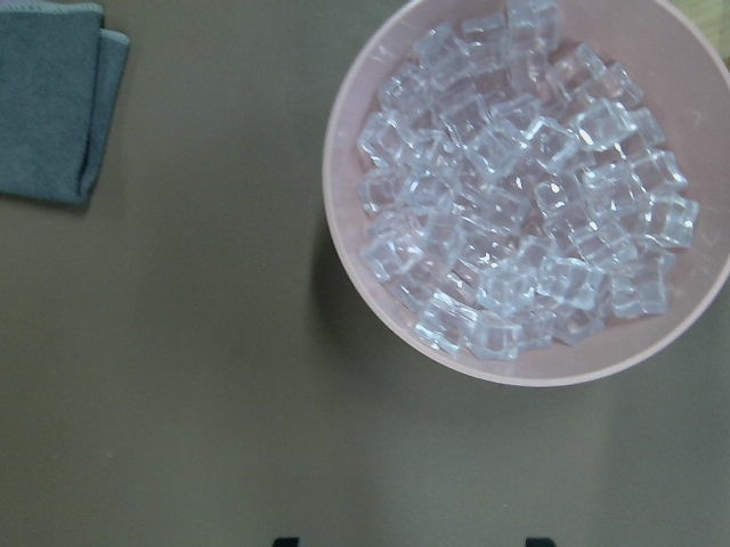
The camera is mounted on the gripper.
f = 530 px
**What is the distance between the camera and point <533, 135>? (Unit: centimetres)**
29.0 centimetres

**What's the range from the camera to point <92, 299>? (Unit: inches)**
13.5 inches

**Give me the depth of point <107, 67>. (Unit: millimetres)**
339 millimetres

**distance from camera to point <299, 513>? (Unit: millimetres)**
342 millimetres

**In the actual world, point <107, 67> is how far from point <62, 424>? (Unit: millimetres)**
234 millimetres

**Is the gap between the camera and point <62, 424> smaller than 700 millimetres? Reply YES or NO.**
YES

